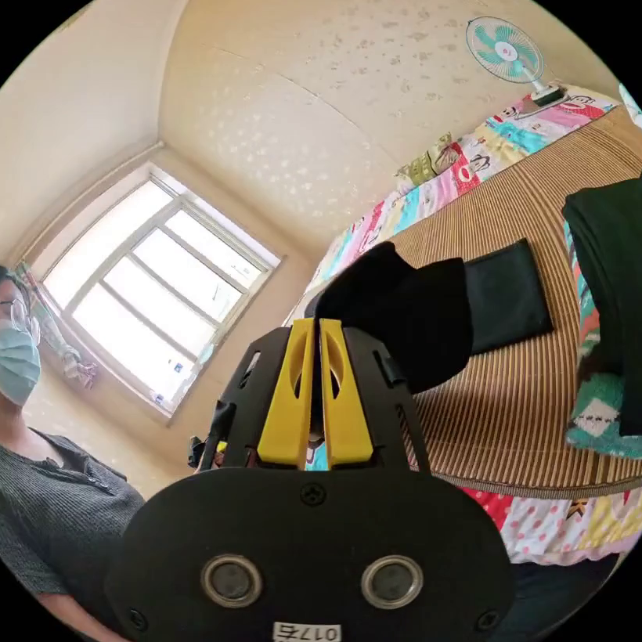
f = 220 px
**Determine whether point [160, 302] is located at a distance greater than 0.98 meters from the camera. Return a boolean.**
true

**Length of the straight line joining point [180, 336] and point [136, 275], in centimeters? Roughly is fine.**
73

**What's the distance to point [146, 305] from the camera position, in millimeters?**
1578

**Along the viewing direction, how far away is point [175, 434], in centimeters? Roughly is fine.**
137

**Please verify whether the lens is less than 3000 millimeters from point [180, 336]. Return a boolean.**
true

